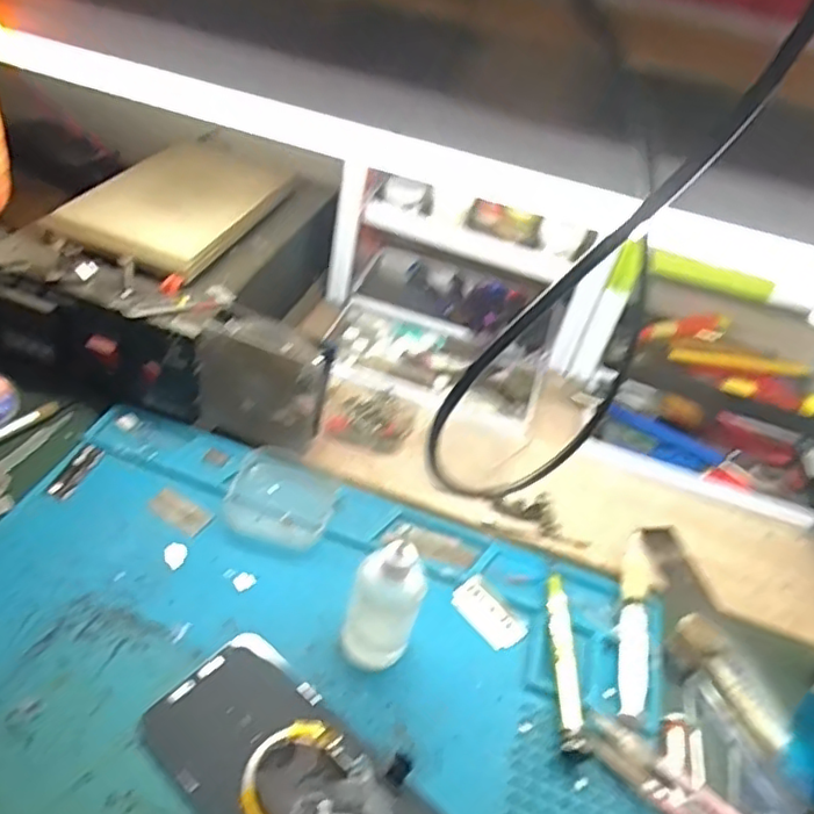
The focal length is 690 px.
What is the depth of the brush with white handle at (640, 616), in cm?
41.8
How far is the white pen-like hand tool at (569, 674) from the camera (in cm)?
37.6
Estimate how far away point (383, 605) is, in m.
0.334
